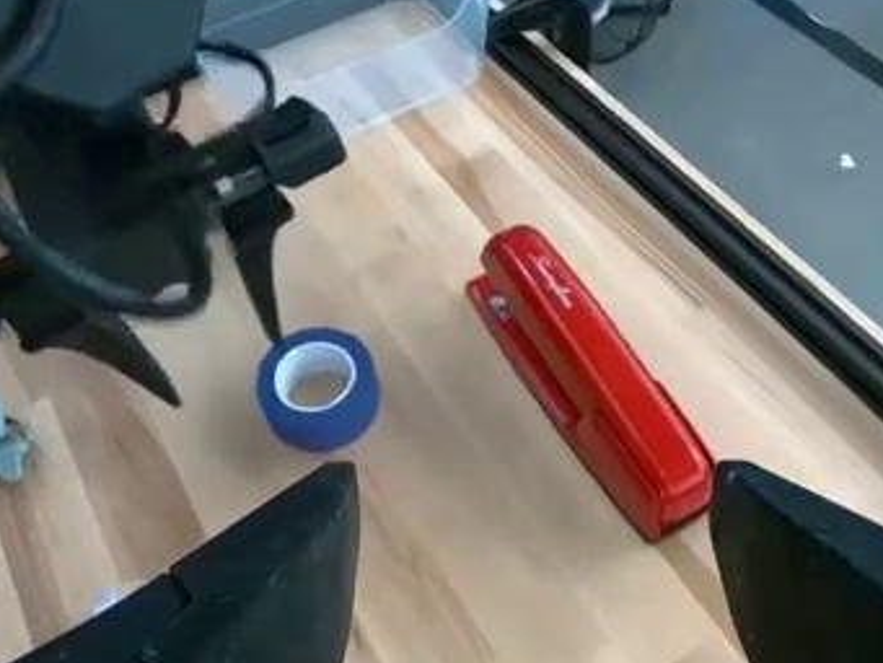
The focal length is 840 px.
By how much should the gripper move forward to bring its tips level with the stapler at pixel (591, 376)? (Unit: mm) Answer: Around 268 millimeters to go.
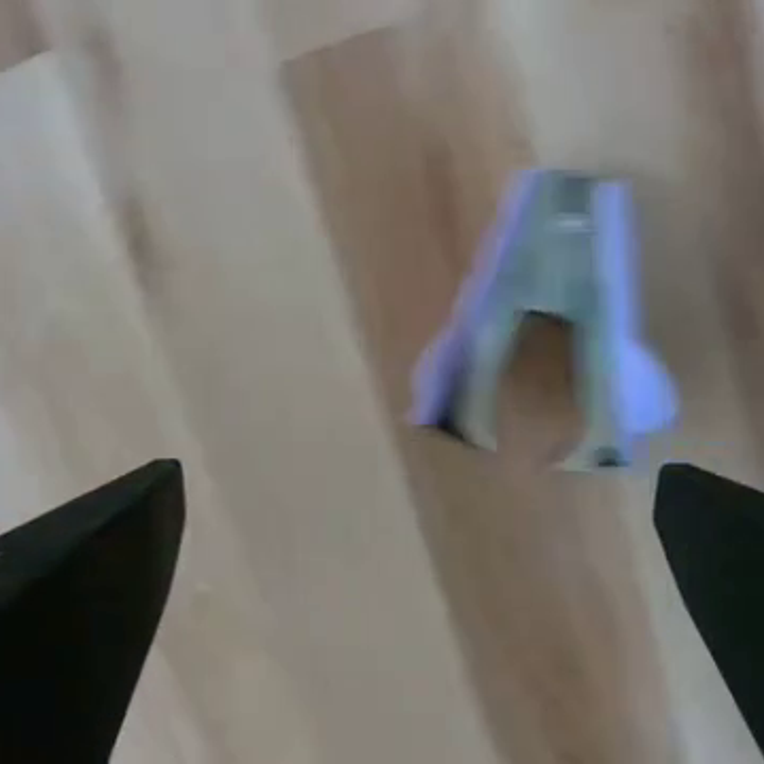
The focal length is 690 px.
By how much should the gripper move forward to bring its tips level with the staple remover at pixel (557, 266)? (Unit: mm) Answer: Around 29 millimeters to go.
